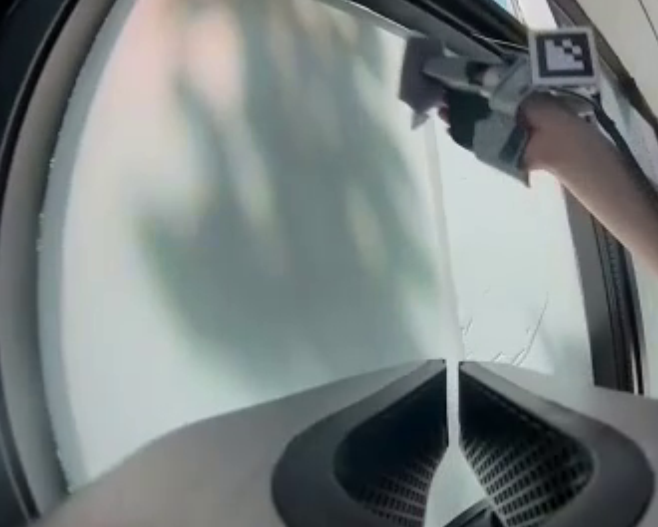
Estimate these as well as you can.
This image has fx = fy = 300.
The depth gap between the spot at pixel (x=553, y=78) and the farther spot at pixel (x=643, y=340) is 23.6 cm.
The straight-line distance between the spot at pixel (x=405, y=118) and the spot at pixel (x=202, y=94) is 24.7 cm.
Comparing how far the spot at pixel (x=316, y=200) and the spot at pixel (x=405, y=118) are from the camera, the nearer is the spot at pixel (x=316, y=200).
Measured point to point, the spot at pixel (x=553, y=78) and the spot at pixel (x=643, y=340) are 62.9 cm apart.
The spot at pixel (x=329, y=298) sits 30.6 cm from the camera.
The spot at pixel (x=202, y=94) sits 27.8 cm from the camera.
